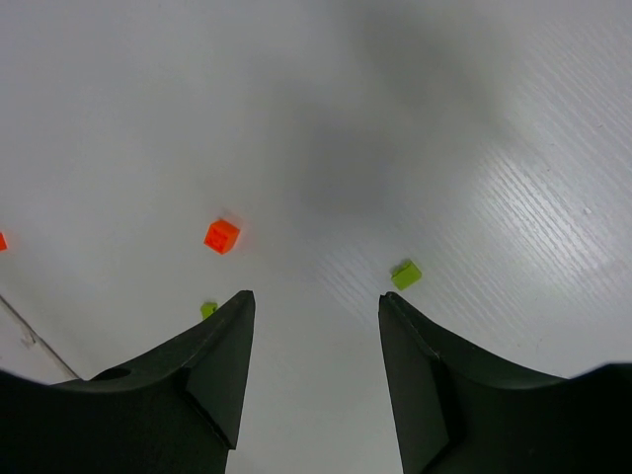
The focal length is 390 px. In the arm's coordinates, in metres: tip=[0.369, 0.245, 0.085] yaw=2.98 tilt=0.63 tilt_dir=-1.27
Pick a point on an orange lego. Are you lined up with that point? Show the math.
Orange lego: at (222, 234)
Where the gripper would land if it went straight down: (366, 230)
Error right in the picture: about -0.094 m
Error up in the picture: about -0.007 m
Picture right, in the arm's axes = (cos(yaw), sin(yaw)) = (cos(2.98), sin(2.98)) = (-0.987, 0.161)
Picture up, in the arm's axes = (-sin(yaw), cos(yaw)) = (-0.161, -0.987)
Move = error right * picture right + error up * picture up = -0.094 * (-0.987, 0.161) + (-0.007) * (-0.161, -0.987) = (0.094, -0.008) m
New position = tip + move = (0.369, 0.245) + (0.094, -0.008) = (0.463, 0.237) m
Distance to move = sqrt(0.094^2 + (-0.008)^2) = 0.094 m
Lined up (within 0.02 m)? 0.094 >= 0.02, so no
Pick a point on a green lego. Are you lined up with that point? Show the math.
Green lego: at (407, 274)
Where the gripper would land if it went straight down: (366, 230)
Error right in the picture: about 0.027 m
Error up in the picture: about -0.024 m
Picture right, in the arm's axes = (cos(yaw), sin(yaw)) = (cos(2.98), sin(2.98)) = (-0.987, 0.161)
Picture up, in the arm's axes = (-sin(yaw), cos(yaw)) = (-0.161, -0.987)
Move = error right * picture right + error up * picture up = 0.027 * (-0.987, 0.161) + (-0.024) * (-0.161, -0.987) = (-0.023, 0.028) m
New position = tip + move = (0.369, 0.245) + (-0.023, 0.028) = (0.346, 0.273) m
Distance to move = sqrt((-0.023)^2 + 0.028^2) = 0.036 m
Lined up (within 0.02 m)? 0.036 >= 0.02, so no
